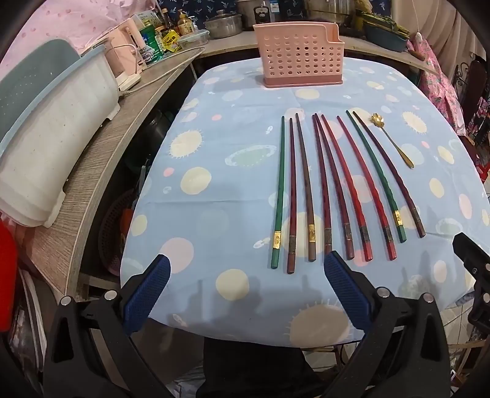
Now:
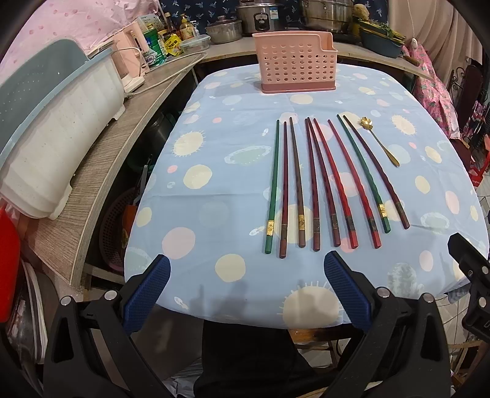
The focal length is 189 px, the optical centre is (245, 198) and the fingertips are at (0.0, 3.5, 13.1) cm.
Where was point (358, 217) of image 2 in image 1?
[373, 226]
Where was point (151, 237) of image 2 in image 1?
[146, 247]
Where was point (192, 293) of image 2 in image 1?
[190, 310]
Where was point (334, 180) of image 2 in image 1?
[346, 184]
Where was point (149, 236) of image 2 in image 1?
[145, 247]
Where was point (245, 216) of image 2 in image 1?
[248, 226]
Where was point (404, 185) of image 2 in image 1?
[419, 189]
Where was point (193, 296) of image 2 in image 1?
[192, 313]
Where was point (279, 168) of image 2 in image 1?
[286, 170]
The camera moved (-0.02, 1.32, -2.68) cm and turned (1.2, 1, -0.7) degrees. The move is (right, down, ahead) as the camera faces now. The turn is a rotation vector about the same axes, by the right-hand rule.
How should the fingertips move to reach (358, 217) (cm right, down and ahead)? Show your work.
Match in image 1: (373, 226)
Lens distortion: too large to triangulate
Depth by eye ~ 20.7 cm
Right of the camera ~ 14.3 cm
Down from the camera ~ 2.4 cm
From the fingertips = (right, down, depth) - fingertips = (14.3, 2.4, 20.7) - (0.0, 3.5, 13.1) = (14.3, -1.1, 7.6) cm
Is that point where the fingertips would close? no
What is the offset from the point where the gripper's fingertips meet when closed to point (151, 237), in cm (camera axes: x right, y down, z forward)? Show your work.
Match in image 1: (146, 247)
Lens distortion: too large to triangulate
Depth by eye ~ 24.5 cm
Right of the camera ~ -13.7 cm
Down from the camera ~ 5.6 cm
From the fingertips = (right, down, depth) - fingertips = (-13.7, 5.6, 24.5) - (0.0, 3.5, 13.1) = (-13.7, 2.1, 11.4) cm
Is that point where the fingertips would close? no
